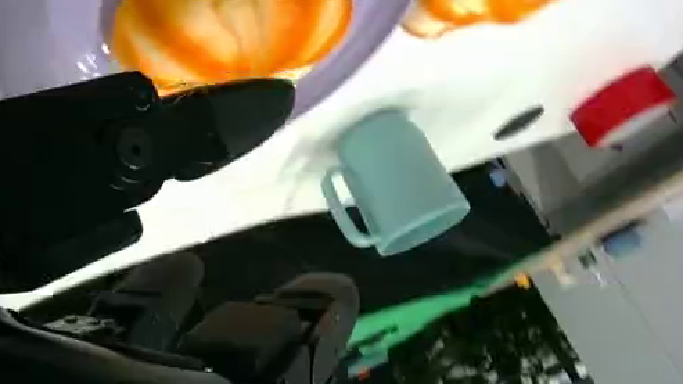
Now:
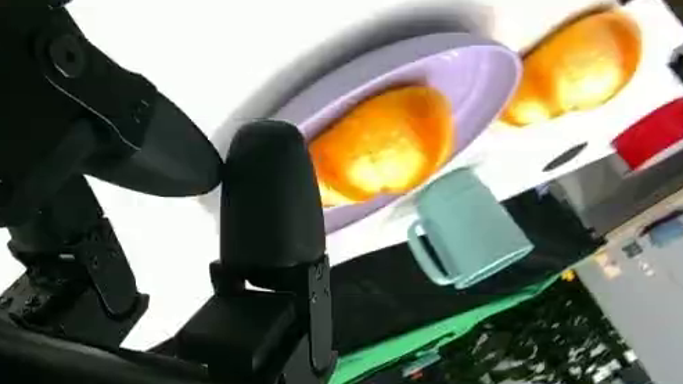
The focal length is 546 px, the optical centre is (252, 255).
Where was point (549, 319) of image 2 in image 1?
[503, 329]
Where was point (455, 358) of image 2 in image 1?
[411, 363]
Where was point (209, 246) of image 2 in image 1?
hidden
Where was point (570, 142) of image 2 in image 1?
[523, 101]
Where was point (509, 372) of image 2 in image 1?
[463, 380]
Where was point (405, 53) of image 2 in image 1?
out of view
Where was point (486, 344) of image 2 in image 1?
[443, 352]
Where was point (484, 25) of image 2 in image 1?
out of view
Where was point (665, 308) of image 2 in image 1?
[617, 320]
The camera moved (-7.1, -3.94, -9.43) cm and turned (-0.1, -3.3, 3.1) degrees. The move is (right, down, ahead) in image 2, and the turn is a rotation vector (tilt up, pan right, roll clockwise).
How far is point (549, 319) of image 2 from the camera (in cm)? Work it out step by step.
In image 1: (503, 329)
Lens distortion: small
Without the rotation = (503, 329) rotated by (0.1, 3.3, -3.1) degrees = (546, 315)
Shift in y = 315 − 319 = -4 px, too small to triangulate
Depth ≈ 404.6 cm
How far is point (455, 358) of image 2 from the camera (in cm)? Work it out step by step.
In image 1: (411, 363)
Lens distortion: small
Without the rotation = (411, 363) rotated by (0.1, 3.3, -3.1) degrees = (451, 354)
Shift in x = 451 − 455 = -4 px, too small to triangulate
Depth ≈ 407.3 cm
